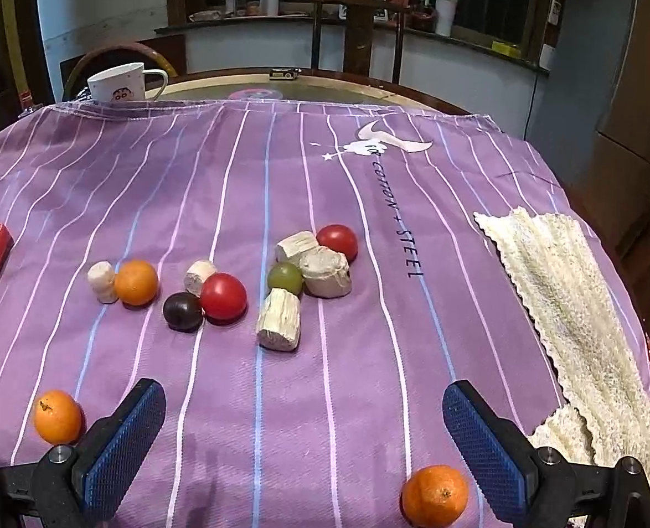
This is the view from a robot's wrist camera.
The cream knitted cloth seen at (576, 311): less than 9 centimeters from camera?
no
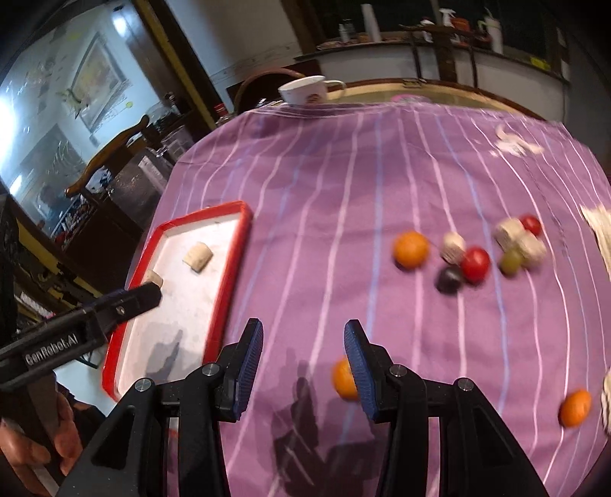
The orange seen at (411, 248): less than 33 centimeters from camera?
yes
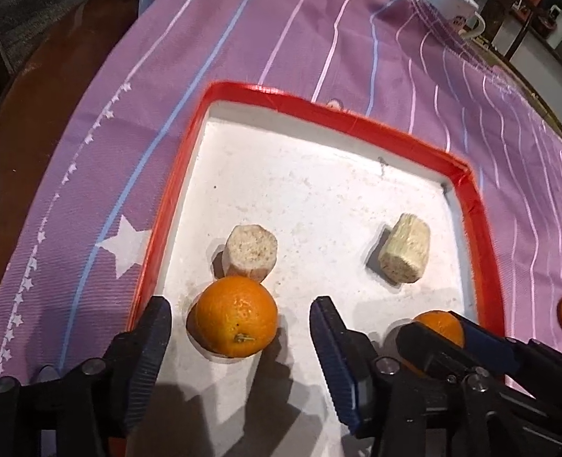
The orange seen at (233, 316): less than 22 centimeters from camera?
yes
